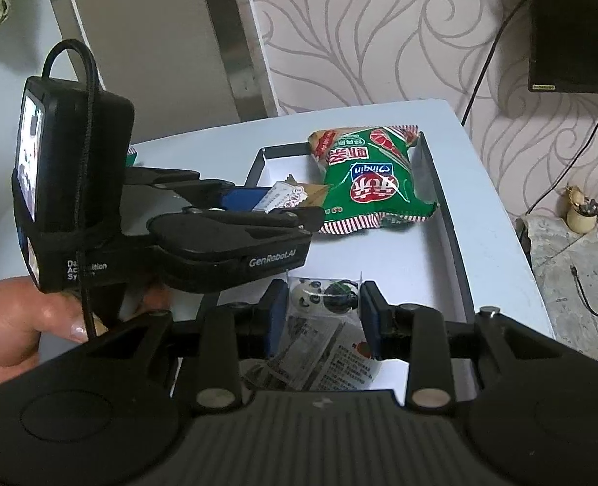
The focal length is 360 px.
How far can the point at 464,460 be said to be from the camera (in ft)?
0.138

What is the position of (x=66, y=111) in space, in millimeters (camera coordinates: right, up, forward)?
(-82, 43, 101)

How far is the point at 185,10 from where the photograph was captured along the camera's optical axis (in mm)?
482

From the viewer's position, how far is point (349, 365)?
7.74 inches

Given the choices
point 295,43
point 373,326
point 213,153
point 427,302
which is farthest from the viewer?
point 295,43

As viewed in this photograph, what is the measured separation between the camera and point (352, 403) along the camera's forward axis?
2.28 inches

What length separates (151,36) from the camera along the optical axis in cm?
52.2

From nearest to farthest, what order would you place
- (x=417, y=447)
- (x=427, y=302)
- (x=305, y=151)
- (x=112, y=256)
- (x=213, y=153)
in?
(x=417, y=447) → (x=112, y=256) → (x=427, y=302) → (x=305, y=151) → (x=213, y=153)

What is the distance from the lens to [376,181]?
0.859 ft

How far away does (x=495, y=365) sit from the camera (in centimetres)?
6.6

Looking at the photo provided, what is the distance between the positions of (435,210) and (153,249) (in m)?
0.215

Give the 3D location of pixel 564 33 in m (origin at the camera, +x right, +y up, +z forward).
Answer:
(0.399, 0.307, 0.372)

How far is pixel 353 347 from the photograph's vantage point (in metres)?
0.205

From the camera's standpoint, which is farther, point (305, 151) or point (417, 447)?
point (305, 151)

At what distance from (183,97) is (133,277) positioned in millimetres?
553

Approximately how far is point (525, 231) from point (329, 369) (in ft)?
2.356

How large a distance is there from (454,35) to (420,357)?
23.55 inches

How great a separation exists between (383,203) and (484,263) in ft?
0.301

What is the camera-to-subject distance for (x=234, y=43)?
50.9 cm

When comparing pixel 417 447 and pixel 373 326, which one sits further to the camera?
pixel 373 326

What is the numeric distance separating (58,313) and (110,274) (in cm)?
3.9

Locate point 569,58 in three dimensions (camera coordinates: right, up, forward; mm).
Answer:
(420, 277, 396)
